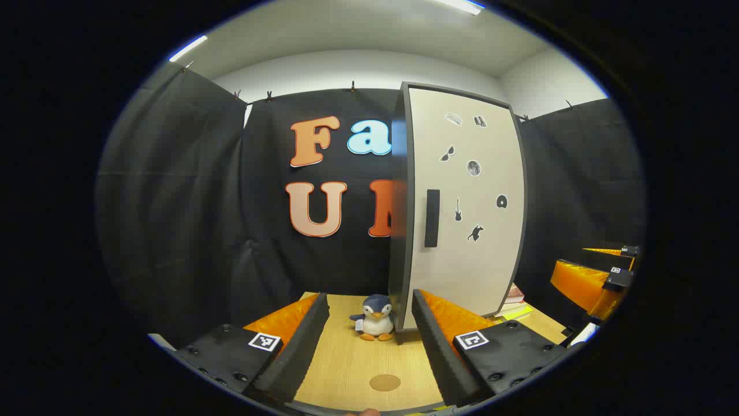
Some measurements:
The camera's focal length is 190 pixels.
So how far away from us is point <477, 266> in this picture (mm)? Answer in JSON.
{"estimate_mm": 448}
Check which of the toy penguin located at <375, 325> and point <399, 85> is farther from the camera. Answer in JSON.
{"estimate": "point <399, 85>"}
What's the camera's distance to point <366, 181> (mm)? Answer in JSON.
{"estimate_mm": 939}
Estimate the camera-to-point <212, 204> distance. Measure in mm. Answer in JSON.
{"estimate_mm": 681}
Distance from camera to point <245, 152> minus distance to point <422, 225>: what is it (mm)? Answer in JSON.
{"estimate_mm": 445}
